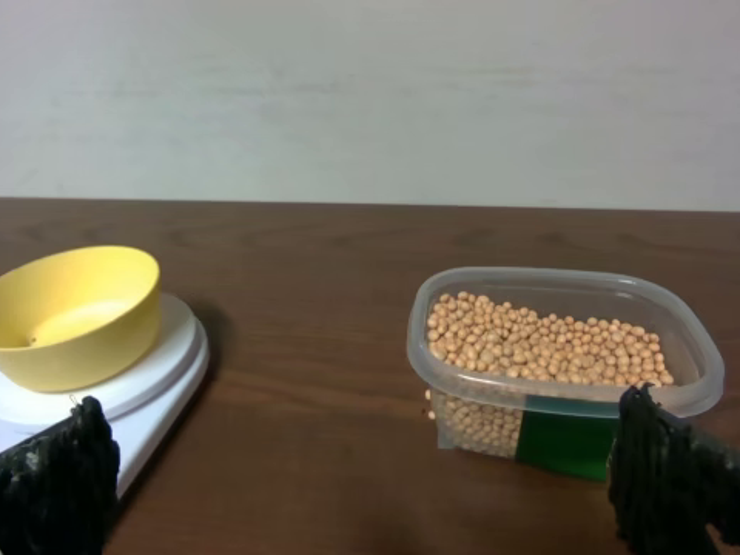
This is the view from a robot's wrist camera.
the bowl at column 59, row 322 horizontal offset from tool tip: 21 cm left.
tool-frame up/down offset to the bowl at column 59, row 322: 11 cm down.
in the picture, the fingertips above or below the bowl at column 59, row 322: Below.
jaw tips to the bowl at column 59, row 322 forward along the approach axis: 23 cm.
